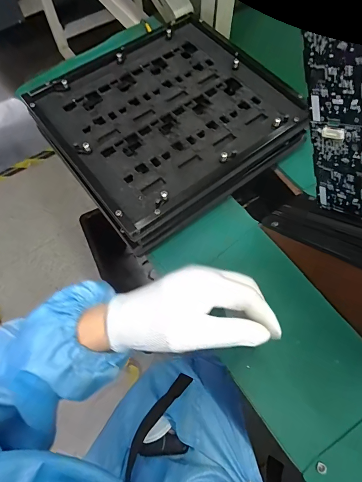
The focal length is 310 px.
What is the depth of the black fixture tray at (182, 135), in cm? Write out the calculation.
Edges: (97, 205), (279, 79)
Real size ≈ 31.3 cm
Size in the image = √((279 − 97)² + (205 − 79)²) = 221 px
Distance from the camera = focal length × real size ÷ size in the image = 310 × 31.3 ÷ 221 = 43.9 cm
